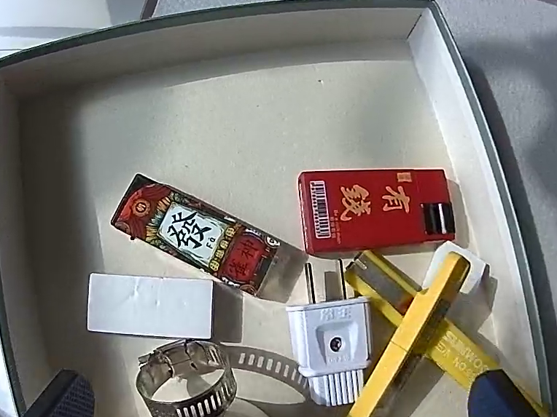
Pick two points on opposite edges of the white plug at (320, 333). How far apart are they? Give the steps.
True size ~ 3.1 cm
Edges: (290, 335), (369, 332)
Size in pixels = sqrt((369 - 290)**2 + (335 - 332)**2) = 79 px
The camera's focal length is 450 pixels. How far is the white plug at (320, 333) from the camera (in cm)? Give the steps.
Distance from the camera = focal length * true size / size in pixels = 450 * 3.1 / 79 = 17.7 cm
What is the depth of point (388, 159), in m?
0.205
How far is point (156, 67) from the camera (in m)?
0.194
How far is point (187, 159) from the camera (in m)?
0.191
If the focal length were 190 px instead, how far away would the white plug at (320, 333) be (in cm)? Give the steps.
Distance from the camera = focal length * true size / size in pixels = 190 * 3.1 / 79 = 7.5 cm
